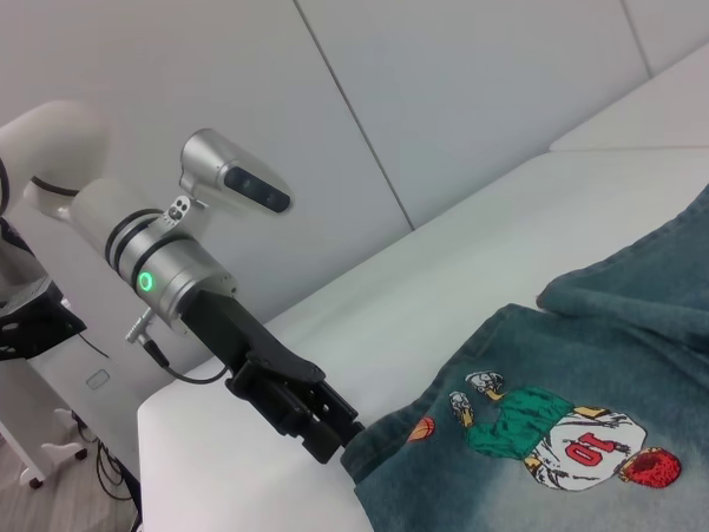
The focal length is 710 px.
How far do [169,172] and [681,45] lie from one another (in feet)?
2.271

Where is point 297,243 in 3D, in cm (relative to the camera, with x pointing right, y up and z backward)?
(-7.0, 2.8, -88.9)

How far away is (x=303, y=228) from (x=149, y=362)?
0.249 m

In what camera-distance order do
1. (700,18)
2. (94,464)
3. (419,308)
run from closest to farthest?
(419,308), (700,18), (94,464)

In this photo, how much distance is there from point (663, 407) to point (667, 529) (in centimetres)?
7.9

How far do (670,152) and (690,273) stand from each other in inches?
10.48

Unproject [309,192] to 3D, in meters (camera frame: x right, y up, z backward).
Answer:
(-0.055, 0.090, -0.877)

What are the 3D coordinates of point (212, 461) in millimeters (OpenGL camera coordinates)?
(-120, -166, -609)

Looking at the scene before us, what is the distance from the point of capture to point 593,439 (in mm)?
380

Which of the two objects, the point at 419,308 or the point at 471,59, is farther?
the point at 471,59

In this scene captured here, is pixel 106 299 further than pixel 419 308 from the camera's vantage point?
Yes

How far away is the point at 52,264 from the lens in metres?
0.825

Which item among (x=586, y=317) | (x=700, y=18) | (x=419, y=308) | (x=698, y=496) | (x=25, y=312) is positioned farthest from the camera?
(x=25, y=312)

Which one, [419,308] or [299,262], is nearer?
[419,308]

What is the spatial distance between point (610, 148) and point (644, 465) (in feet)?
1.748

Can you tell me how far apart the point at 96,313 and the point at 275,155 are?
0.281m

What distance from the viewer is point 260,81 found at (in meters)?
0.828

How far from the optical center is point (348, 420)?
491 mm

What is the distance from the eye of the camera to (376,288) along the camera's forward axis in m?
0.786

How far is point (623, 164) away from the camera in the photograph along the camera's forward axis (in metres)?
0.734

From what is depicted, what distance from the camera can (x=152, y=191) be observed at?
0.821m

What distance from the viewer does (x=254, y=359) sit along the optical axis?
459mm

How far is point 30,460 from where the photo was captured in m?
3.095
